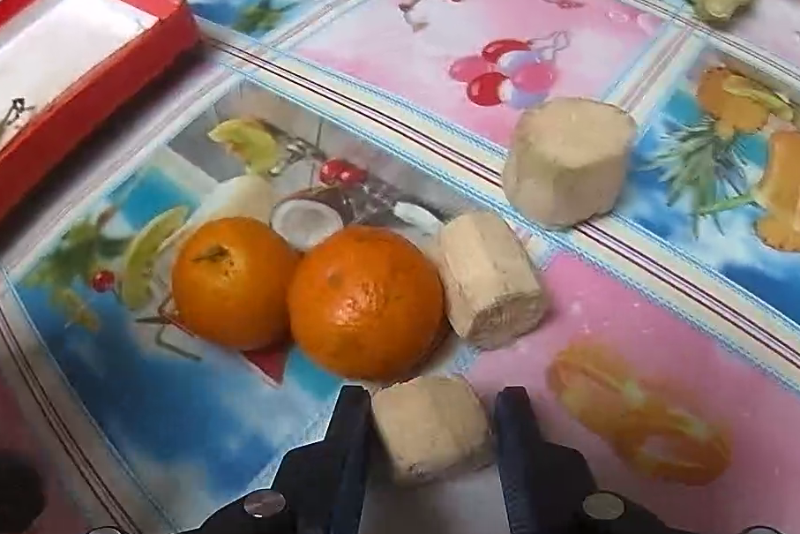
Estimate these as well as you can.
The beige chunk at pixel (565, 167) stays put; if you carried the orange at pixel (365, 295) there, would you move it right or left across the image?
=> right
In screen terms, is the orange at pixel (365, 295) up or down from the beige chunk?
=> down
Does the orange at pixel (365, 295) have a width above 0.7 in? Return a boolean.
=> true
